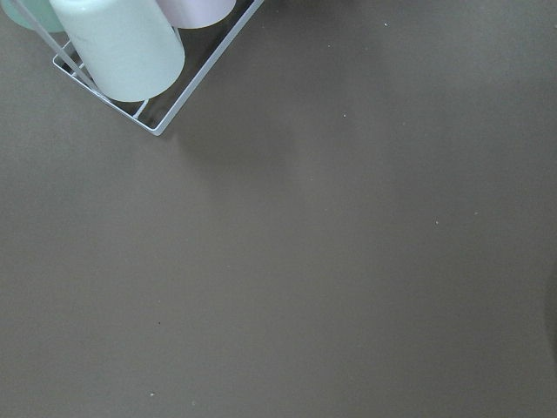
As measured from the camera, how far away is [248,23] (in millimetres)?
433

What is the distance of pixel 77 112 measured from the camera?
1.377 ft

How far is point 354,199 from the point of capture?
0.40m

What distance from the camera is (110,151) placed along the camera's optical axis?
0.41m

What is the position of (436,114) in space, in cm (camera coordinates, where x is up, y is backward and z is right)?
(9.9, -41.3, 16.1)

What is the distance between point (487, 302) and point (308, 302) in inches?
6.65

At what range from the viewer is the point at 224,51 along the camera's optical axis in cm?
42.8

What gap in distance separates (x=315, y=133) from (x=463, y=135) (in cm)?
14.9

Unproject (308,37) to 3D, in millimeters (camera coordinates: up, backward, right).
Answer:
(184, -429, 31)

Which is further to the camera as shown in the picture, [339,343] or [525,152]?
[525,152]

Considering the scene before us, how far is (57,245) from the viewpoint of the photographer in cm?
39.7

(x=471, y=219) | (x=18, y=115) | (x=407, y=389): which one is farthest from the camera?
(x=18, y=115)

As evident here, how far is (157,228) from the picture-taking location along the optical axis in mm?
398

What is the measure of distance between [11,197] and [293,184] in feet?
0.93

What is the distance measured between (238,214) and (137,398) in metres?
0.19

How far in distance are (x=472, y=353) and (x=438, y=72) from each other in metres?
0.28

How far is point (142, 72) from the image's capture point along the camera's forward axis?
308 millimetres

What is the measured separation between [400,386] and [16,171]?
0.43m

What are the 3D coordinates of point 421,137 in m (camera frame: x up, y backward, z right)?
(0.075, -0.409, 0.144)

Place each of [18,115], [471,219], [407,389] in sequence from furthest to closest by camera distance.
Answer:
[18,115]
[471,219]
[407,389]

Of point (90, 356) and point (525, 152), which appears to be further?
point (525, 152)

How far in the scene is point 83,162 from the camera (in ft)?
1.35

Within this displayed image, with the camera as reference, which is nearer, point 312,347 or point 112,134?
point 312,347
